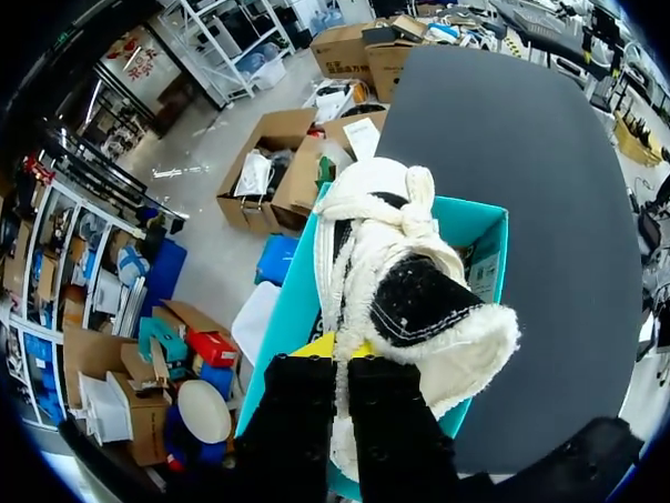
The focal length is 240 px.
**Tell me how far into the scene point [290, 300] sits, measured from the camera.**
roughly 25.5 centimeters

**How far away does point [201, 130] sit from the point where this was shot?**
roughly 251.1 centimeters

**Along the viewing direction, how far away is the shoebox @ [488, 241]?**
roughly 22.7 centimeters

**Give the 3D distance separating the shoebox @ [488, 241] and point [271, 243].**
roughly 107.6 centimeters

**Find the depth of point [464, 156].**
roughly 38.2 centimeters

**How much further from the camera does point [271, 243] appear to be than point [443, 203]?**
roughly 94.9 centimeters

